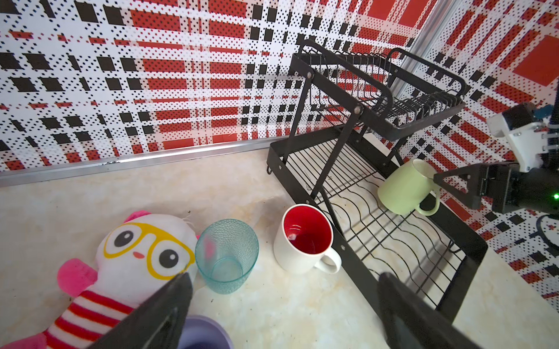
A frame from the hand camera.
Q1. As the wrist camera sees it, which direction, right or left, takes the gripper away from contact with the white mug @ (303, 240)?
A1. Left

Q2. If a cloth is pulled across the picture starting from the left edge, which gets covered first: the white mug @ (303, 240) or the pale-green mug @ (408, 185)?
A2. The white mug

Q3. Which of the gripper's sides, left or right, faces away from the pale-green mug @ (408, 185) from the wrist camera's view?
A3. Left

